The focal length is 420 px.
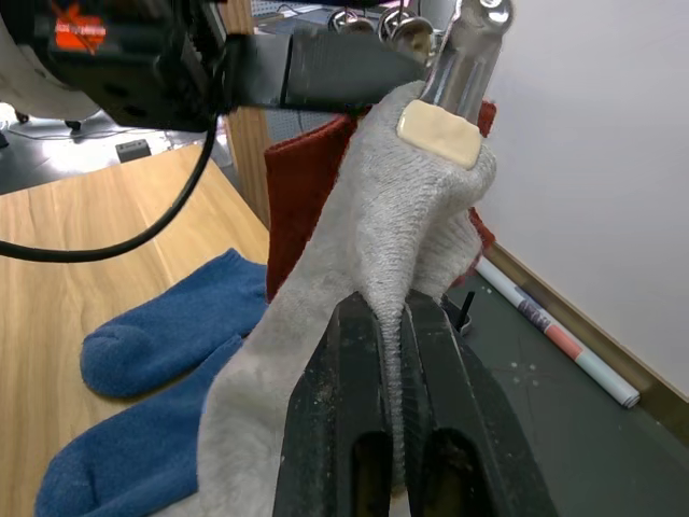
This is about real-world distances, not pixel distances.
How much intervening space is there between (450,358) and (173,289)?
13.05 inches

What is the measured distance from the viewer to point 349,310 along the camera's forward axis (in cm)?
7.9

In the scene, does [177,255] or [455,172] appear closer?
[455,172]

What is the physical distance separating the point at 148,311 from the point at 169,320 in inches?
0.72

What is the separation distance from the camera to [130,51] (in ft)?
0.365

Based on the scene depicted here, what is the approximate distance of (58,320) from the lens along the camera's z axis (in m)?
0.361

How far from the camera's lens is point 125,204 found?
20.04 inches

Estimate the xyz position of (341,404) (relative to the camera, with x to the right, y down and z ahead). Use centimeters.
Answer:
(-0.1, 2.2, 6.3)

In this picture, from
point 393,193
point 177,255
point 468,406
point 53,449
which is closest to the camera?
point 468,406

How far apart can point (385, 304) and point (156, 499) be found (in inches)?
10.03

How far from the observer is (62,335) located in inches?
13.74

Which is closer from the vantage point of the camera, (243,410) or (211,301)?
(243,410)

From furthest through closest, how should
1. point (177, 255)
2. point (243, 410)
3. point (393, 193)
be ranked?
point (177, 255) → point (243, 410) → point (393, 193)

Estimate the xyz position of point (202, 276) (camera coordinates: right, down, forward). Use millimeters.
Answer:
(-126, 15, 370)

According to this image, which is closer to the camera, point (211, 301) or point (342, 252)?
point (342, 252)

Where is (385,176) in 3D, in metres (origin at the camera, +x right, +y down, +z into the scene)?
(0.009, -0.018, 0.093)

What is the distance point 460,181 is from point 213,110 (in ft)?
0.323

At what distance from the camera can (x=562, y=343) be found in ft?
3.725

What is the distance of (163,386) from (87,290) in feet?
0.479

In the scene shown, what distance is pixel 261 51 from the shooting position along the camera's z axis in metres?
0.143

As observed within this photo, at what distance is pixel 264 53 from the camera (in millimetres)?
142

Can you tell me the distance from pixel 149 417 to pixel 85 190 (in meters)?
0.374

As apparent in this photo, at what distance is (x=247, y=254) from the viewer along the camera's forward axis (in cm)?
42.4
